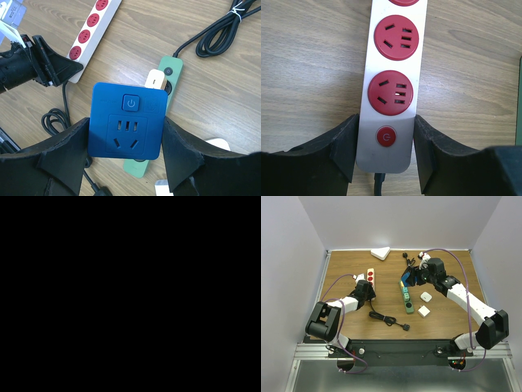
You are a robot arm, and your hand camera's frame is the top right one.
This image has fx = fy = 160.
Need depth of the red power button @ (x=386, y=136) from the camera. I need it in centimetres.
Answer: 12.8 centimetres.
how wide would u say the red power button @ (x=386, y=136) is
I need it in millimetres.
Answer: Approximately 15 millimetres.
